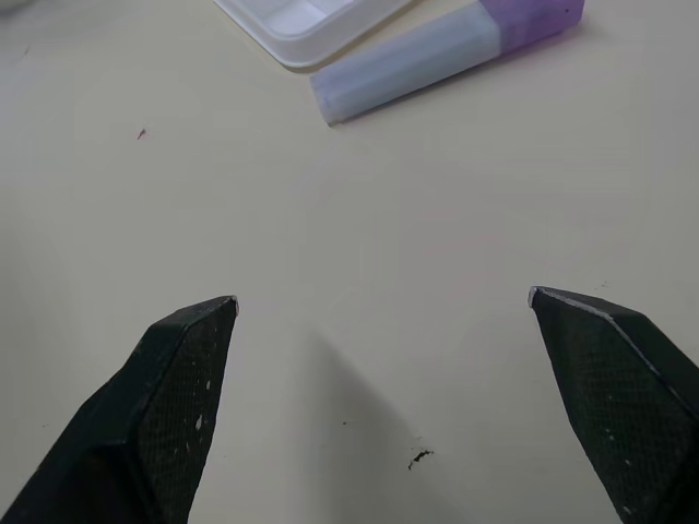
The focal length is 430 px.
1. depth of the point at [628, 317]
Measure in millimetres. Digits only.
73
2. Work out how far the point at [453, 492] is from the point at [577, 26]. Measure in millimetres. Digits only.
202
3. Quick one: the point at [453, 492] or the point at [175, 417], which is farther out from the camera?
point at [453, 492]
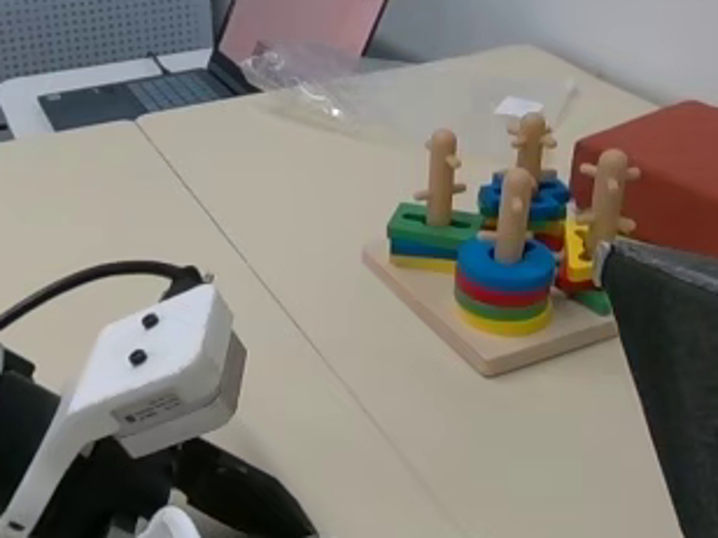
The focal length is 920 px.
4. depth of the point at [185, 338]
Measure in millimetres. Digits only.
291
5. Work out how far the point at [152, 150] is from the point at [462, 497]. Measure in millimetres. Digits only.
410
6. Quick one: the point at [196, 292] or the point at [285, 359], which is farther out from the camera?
point at [285, 359]
